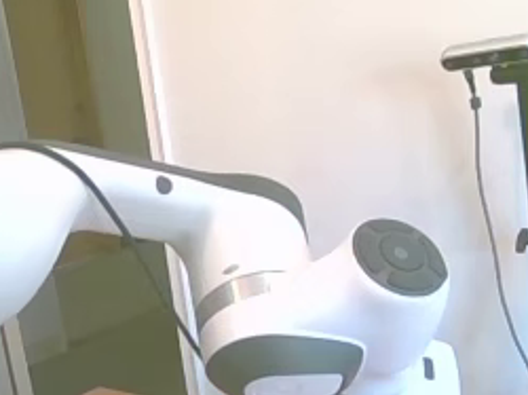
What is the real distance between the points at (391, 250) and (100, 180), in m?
0.20
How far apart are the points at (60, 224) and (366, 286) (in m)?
0.20
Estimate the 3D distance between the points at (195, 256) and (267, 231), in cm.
5.8
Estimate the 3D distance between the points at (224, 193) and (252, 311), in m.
0.10
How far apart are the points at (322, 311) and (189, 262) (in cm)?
12.3
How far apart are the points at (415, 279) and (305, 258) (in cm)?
9.2
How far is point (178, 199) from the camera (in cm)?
59.6
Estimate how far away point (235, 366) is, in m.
0.56
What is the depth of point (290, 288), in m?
0.56
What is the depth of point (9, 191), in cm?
45.9
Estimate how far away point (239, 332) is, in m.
0.56
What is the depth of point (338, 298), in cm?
55.3
